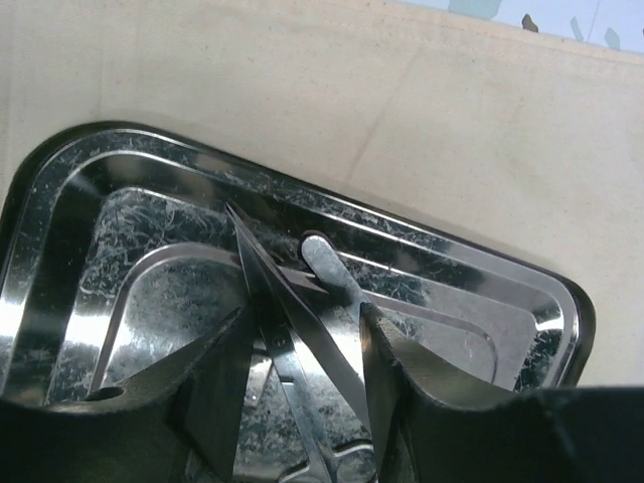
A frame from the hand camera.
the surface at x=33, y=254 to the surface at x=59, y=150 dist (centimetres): 3.5
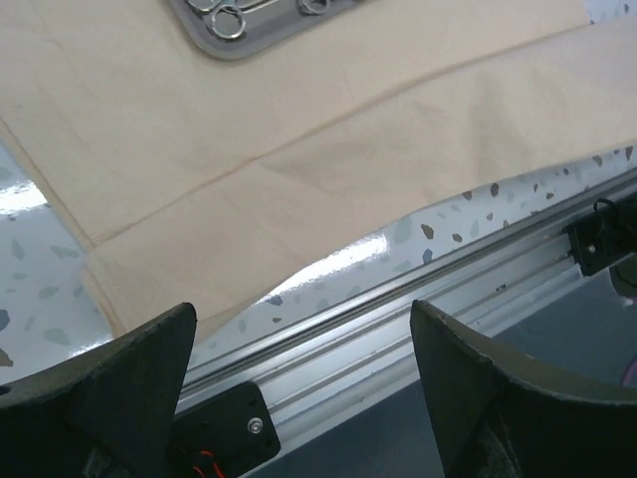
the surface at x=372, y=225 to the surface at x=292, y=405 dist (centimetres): 18.2
